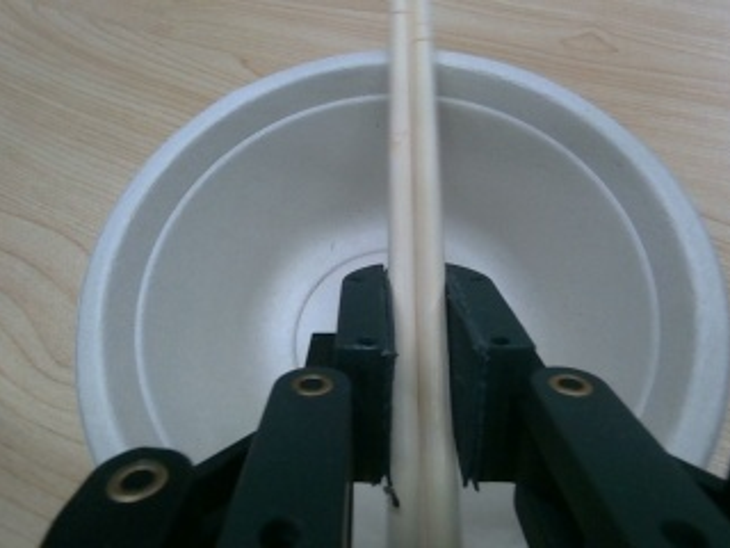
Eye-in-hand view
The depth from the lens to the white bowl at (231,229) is 136 mm.
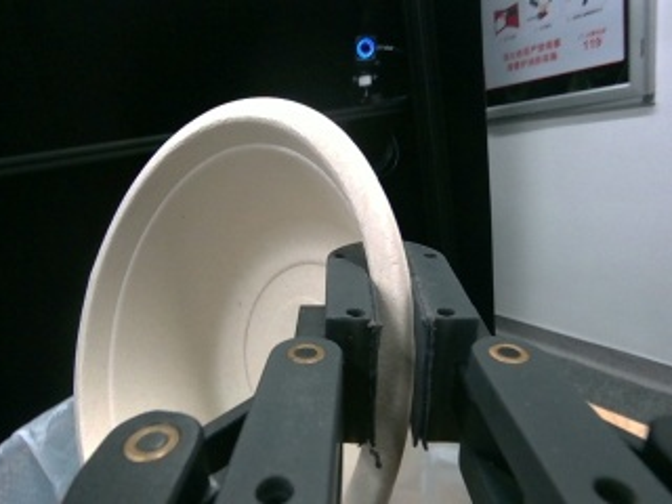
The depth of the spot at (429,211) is 1695 mm.
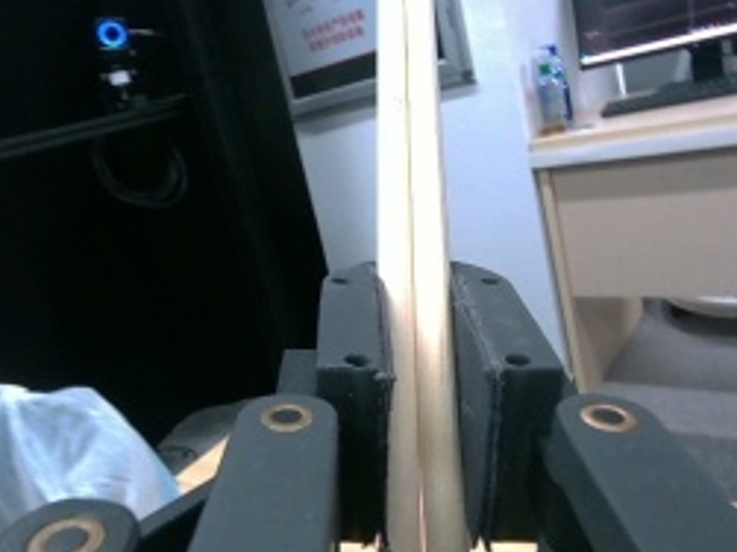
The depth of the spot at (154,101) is 1610 mm.
